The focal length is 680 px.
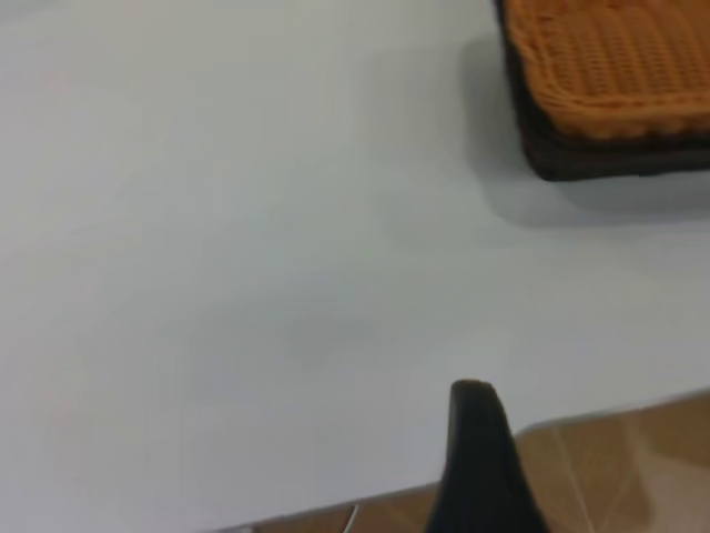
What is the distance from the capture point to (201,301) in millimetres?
506

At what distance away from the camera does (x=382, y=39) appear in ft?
2.02

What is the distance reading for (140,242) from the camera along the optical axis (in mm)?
527

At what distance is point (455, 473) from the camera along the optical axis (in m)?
0.09

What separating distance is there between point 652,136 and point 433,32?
0.25 metres

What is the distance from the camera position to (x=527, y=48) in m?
0.44

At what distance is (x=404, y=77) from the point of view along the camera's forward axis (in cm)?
59.6

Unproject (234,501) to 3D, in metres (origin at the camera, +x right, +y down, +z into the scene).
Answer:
(-0.083, 0.148, 0.445)

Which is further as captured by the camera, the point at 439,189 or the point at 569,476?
the point at 569,476

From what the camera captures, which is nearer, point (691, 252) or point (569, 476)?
point (691, 252)

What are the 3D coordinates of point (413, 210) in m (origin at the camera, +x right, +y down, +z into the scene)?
(0.040, -0.051, 0.539)

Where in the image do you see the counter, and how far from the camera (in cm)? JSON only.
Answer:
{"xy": [245, 254], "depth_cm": 52.3}

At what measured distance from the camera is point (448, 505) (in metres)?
0.09

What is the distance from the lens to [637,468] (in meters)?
1.03

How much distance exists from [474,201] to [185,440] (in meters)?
0.28

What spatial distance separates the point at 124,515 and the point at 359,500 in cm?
15.2

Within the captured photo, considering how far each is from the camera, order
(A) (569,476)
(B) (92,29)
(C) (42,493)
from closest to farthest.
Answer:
(C) (42,493) → (B) (92,29) → (A) (569,476)

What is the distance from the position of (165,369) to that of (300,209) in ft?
0.52
